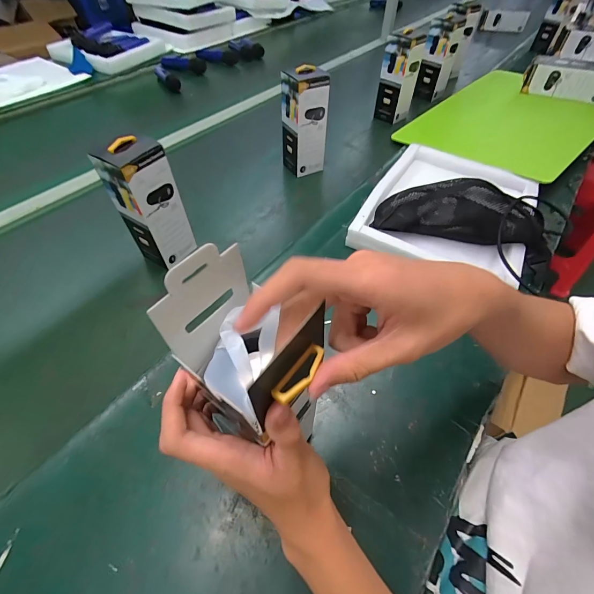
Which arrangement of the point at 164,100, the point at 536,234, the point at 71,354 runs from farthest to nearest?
1. the point at 164,100
2. the point at 536,234
3. the point at 71,354

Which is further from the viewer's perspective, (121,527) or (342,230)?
(342,230)

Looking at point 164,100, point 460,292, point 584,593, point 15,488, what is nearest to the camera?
point 460,292

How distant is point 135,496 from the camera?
353mm

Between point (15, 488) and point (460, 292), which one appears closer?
point (460, 292)

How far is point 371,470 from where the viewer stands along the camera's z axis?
37.5 centimetres

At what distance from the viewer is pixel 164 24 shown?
1.608m

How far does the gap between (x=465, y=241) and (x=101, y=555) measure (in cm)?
68.0

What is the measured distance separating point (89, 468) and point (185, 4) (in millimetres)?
1964

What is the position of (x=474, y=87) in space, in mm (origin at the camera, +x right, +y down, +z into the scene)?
(564, -666, 1006)

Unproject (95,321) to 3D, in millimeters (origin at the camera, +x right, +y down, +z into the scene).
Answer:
(-320, 39, 502)

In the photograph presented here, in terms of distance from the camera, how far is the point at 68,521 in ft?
1.119

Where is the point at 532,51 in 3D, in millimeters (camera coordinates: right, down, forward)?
(1098, -1148, 1480)

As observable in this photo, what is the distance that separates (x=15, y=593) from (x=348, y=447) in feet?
1.179

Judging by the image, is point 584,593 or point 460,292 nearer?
point 460,292

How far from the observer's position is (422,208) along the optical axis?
572 millimetres

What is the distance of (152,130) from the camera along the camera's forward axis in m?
1.247

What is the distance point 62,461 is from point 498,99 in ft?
4.452

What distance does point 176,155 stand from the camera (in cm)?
94.3

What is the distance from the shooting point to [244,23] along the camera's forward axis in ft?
5.913

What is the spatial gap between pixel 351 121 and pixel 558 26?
4.536 feet

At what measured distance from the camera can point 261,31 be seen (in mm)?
1881

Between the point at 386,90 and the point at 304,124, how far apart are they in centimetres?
40.6
